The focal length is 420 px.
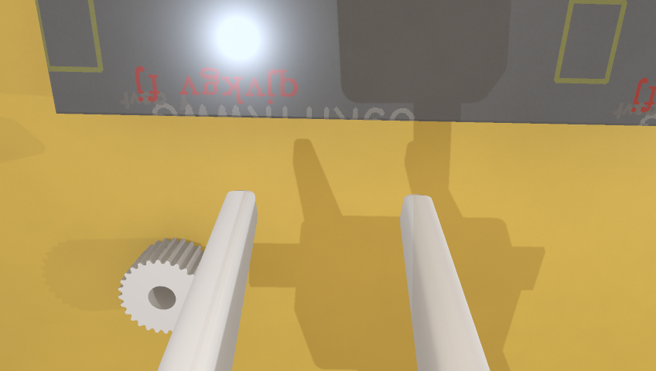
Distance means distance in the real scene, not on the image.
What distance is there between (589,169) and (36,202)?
239 mm

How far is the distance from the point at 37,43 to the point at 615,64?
0.204m

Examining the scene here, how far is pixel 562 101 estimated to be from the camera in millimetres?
134

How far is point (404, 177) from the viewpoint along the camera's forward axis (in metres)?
0.179

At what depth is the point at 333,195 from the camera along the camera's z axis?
0.593 feet

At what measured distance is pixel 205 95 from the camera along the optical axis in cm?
13.2

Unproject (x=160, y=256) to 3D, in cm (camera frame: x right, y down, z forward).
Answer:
(-6.8, 2.9, 16.9)

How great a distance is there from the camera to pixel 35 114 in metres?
0.168

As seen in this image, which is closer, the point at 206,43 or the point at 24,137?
the point at 206,43

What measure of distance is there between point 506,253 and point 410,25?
0.118 meters

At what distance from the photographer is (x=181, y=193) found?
0.588 feet

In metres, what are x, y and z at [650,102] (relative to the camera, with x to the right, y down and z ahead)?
(0.105, -0.027, 0.135)

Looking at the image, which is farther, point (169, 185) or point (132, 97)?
point (169, 185)

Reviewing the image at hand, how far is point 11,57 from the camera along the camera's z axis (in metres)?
0.160

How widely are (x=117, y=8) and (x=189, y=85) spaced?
2.9cm

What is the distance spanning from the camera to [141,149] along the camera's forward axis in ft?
0.567

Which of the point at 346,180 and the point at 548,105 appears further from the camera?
the point at 346,180

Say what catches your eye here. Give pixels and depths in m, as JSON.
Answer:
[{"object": "gear", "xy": [156, 270], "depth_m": 0.168}]
